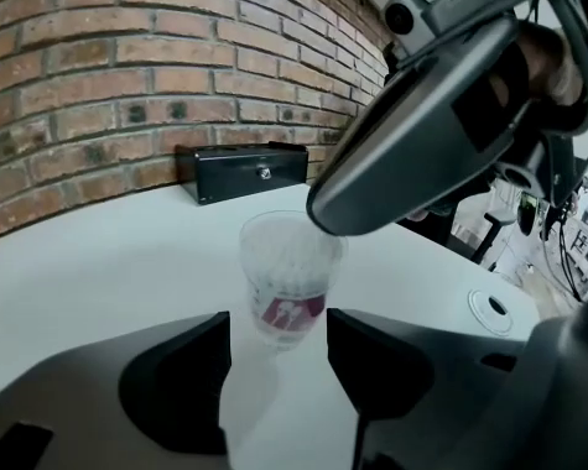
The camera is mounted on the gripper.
Tell me the distance from the viewpoint to the surface at x=256, y=388. In cm, please. A rough figure will do. Return JSON.
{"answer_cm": 10}

Estimate the distance that separates the surface at x=360, y=323 and the surface at x=201, y=205. In cm, please. A rough figure will do. Return JSON.
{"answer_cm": 27}

what is distance of the surface at x=360, y=323 to the camera
In cm, please. A rough figure will do. Return JSON.
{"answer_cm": 7}

